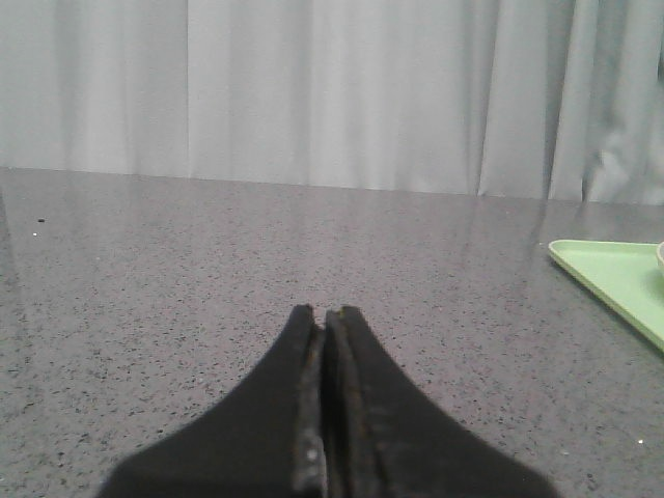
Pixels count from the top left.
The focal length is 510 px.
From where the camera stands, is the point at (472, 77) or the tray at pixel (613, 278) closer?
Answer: the tray at pixel (613, 278)
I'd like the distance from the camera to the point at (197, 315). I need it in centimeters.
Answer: roughly 35.7 cm
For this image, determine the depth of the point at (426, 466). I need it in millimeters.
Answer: roughly 61 mm
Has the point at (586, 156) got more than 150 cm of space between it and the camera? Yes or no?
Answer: no
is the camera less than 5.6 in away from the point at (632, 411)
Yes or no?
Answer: no
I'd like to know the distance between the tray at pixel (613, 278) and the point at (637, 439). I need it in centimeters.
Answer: roughly 23.6 cm
